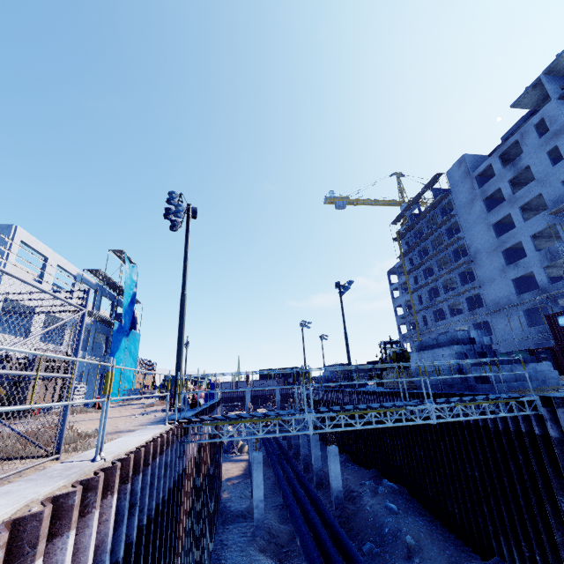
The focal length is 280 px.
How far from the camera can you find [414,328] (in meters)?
62.5

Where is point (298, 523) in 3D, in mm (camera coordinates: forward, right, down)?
(14820, 857, 12713)

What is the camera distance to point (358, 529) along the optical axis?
15.6m

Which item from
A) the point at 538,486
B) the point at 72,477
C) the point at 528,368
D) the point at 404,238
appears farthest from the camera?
the point at 404,238

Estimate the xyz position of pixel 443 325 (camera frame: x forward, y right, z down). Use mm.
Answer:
(45438, 26056, 7029)

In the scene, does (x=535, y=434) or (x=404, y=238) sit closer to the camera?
(x=535, y=434)

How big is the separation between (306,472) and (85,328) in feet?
82.5

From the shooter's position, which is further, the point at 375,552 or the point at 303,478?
the point at 303,478

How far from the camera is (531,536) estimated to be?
9.95 meters

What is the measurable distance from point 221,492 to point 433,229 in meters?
47.1

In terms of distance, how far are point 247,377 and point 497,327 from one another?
121ft

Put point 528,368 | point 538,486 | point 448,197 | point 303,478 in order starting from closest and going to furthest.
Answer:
point 538,486, point 528,368, point 303,478, point 448,197

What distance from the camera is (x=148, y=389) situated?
137 ft

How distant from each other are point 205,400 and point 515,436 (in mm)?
16301

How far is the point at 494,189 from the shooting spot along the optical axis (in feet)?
125

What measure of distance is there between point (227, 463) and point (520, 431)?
30333 mm

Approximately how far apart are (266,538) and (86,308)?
19.2 m

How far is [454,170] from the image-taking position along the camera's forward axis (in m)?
45.2

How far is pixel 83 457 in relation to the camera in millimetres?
4242

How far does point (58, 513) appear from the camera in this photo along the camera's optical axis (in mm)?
2695

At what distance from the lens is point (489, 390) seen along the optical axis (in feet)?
40.1

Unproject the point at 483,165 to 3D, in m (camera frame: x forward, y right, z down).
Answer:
(39.78, 28.41, -16.47)

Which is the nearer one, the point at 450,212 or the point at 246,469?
the point at 246,469
